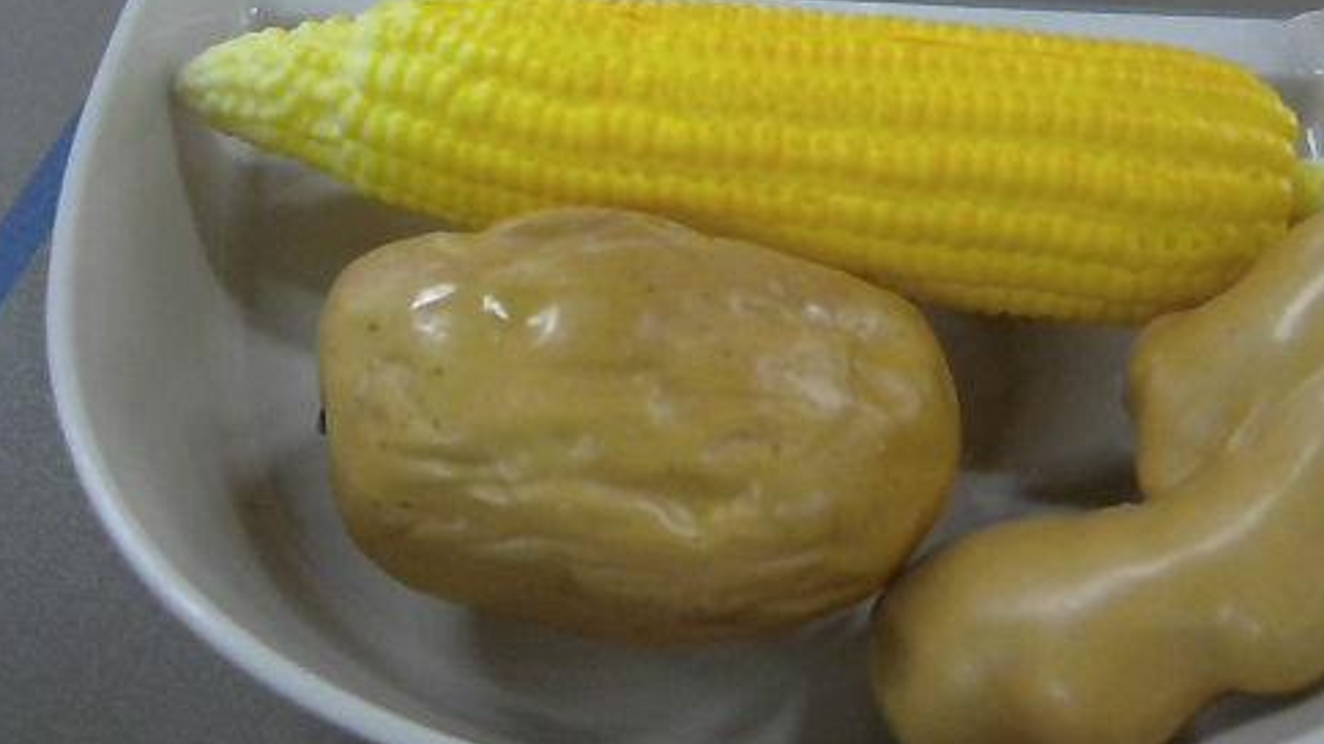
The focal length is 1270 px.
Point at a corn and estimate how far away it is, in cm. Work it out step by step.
Location: (997, 170)
Opposite edges: (178, 82), (1291, 201)
Span in the image = √((1291 − 178)² + (201 − 82)²) = 1119 px
Real span ≈ 18.1 cm
Depth = focal length × real span / span in the image = 1270 × 18.1 / 1119 = 20.5 cm
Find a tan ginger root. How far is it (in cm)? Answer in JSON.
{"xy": [1060, 638], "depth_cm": 15.5}
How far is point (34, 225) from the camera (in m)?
0.256
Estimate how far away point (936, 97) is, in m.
0.196
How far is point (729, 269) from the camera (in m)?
0.177
